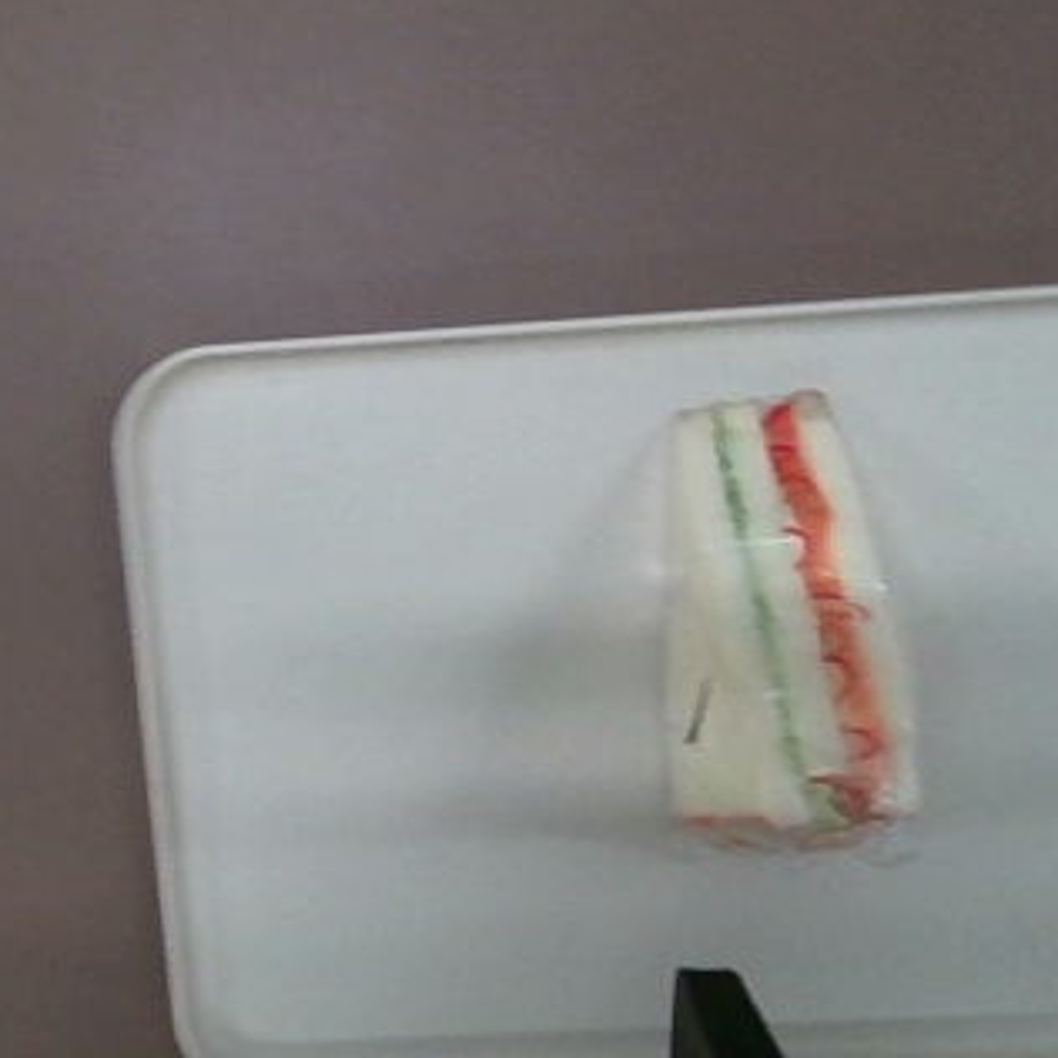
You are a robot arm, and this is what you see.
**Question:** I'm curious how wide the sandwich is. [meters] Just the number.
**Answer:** 0.069

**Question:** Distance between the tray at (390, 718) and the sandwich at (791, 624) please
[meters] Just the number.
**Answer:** 0.139

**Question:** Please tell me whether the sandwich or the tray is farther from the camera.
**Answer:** tray

